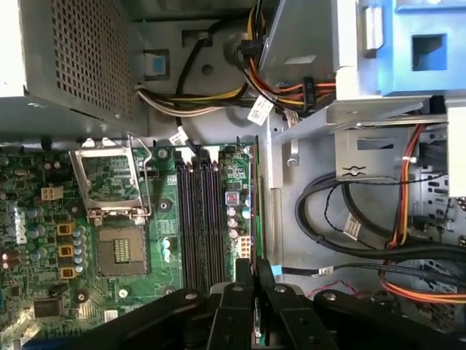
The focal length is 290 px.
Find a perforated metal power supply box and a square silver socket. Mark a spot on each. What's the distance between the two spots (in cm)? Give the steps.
Perforated metal power supply box: at (73, 58), depth ≈ 12.8 cm
Square silver socket: at (122, 249), depth ≈ 24.1 cm
Offset in the image plane ≈ 11.6 cm
Depth offset = 24.1 - 12.8 = 11.3 cm
Total distance = sqrt(offset in the image plane^2 + depth offset^2) = sqrt(11.6^2 + 11.3^2) = 16.2 cm
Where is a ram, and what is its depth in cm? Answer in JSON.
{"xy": [254, 204], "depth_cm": 23.6}
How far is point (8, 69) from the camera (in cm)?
9.5
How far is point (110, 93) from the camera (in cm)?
17.0
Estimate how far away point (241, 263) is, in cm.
15.0
